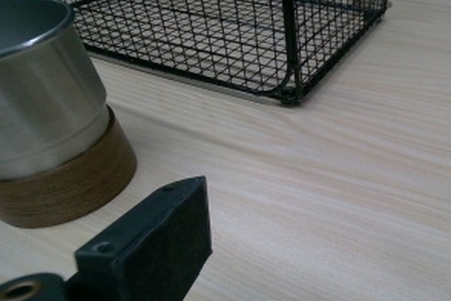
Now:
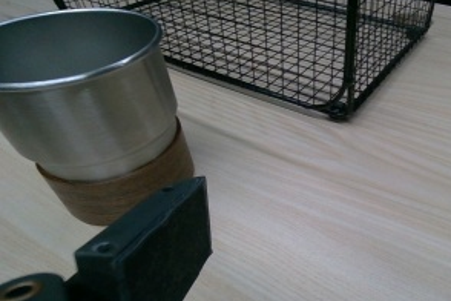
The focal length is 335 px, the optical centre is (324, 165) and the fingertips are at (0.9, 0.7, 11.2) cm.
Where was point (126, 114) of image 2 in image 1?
[40, 102]
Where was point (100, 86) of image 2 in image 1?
[3, 71]
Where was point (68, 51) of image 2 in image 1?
out of view
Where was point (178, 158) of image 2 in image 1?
[113, 152]
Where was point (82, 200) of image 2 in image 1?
[3, 201]
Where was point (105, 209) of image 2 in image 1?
[31, 210]
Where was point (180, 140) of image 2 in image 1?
[114, 132]
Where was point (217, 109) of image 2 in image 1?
[165, 102]
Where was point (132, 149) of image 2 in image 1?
[54, 142]
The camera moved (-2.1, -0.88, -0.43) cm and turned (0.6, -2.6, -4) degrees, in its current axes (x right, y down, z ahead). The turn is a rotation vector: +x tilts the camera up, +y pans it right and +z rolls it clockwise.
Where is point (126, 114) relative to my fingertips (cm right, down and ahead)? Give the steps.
In image 1: (40, 102)
Lens distortion: small
Without the rotation = (40, 102) rotated by (-0.6, 2.6, 4) degrees = (70, 89)
Shift in x = 70 - 126 = -56 px
Pixels from centre = 70 - 324 = -254 px
Depth = (focal length * move right - pixels from centre * move ahead) / shift = (335 * (-2.1) - (-254) * (-0.43)) / (-56) = (-703.5 - 109.22) / (-56) = -812.72 / (-56) = 14.5 cm
Right of the camera = (x - centre x) * depth / focal length = (126 - 324) * 14.5 / 335 = -8.6 cm
Down from the camera = (y - centre y) * depth / focal length = (114 - 165) * 14.5 / 335 = -2.2 cm
Offset = (right, down, depth) - fingertips = (-8.6, -2.2, 14.5) - (0.9, 0.7, 11.2) = (-9.5, -2.9, 3.3) cm
Would closing now pinch that exact spot? no
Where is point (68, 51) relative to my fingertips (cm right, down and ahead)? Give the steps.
In image 1: out of view, so can't triangulate
Estimated depth ≈ 17.5 cm
Right of the camera ≈ -13.6 cm
Down from the camera ≈ -6.0 cm
Offset = (right, down, depth) - fingertips = (-13.6, -6.0, 17.5) - (0.9, 0.7, 11.2) = (-14.5, -6.7, 6.3) cm
Would closing now pinch that exact spot? no
